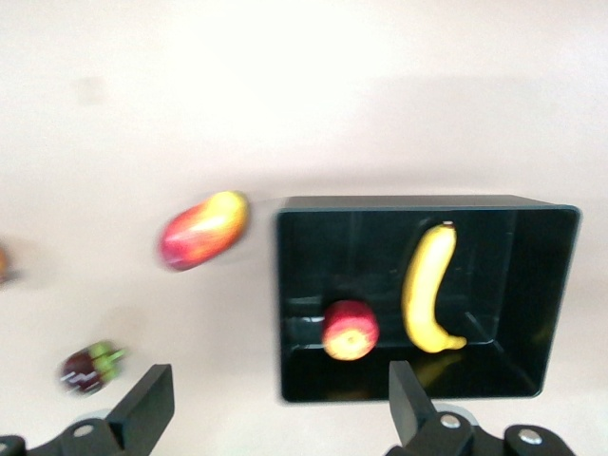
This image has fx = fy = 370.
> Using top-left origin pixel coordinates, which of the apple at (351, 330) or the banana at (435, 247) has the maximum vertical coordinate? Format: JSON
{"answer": "the apple"}
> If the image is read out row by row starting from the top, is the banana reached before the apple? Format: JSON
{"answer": "yes"}
